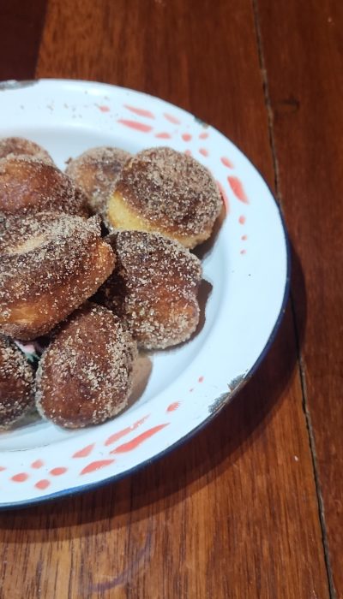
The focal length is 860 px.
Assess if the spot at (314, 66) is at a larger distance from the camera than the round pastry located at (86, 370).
Yes.

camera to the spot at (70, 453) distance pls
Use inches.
16.4 in.

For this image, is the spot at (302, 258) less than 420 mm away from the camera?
No.

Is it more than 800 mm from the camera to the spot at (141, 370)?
No.

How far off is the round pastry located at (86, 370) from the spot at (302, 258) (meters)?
0.173 m.

